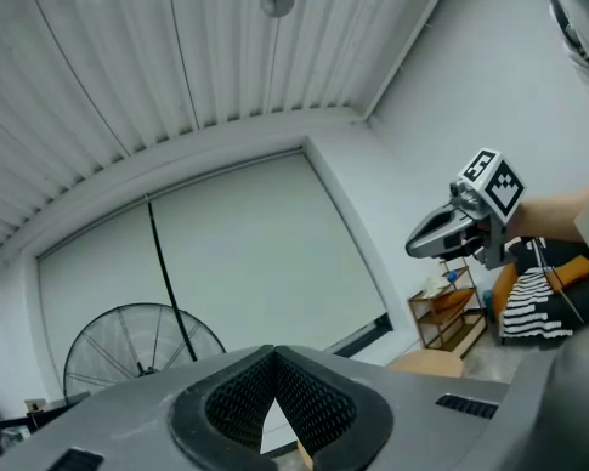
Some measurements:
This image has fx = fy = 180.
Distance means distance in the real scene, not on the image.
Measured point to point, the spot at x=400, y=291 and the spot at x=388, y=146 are 182 centimeters apart.
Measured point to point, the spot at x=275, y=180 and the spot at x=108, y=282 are 192 centimeters apart.
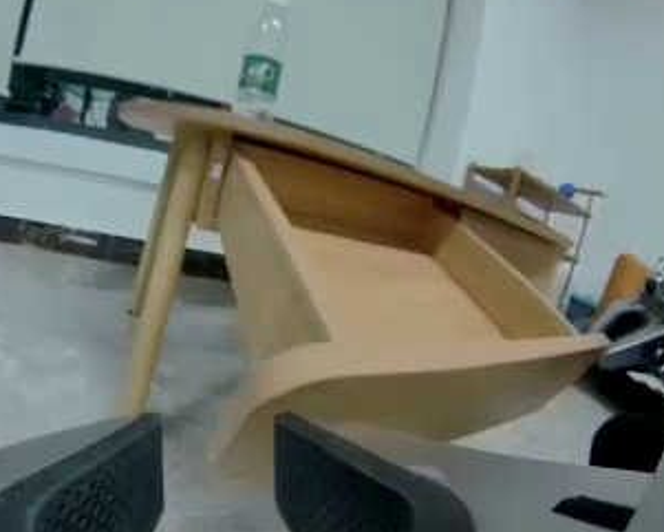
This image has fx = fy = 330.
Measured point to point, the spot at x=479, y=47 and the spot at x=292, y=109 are 91 centimeters apart.
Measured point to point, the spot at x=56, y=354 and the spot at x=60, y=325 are 11 centimeters apart.
